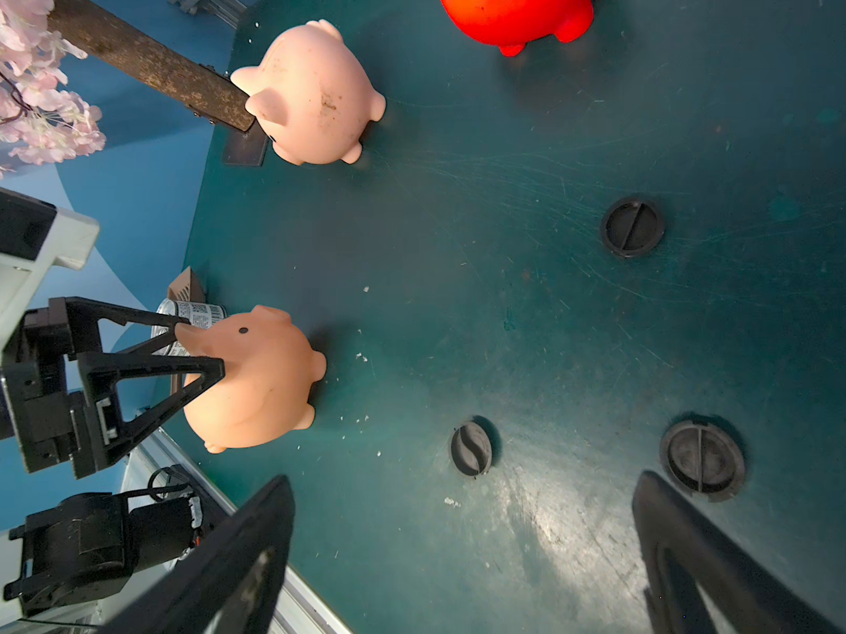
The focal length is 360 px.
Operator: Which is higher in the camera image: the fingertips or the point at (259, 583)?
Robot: the fingertips
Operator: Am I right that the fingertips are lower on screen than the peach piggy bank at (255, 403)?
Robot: yes
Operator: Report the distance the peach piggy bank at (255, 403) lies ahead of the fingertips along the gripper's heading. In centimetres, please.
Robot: 16.7cm
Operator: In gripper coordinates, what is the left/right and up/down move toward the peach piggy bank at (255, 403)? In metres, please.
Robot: left 0.170m, then down 0.121m
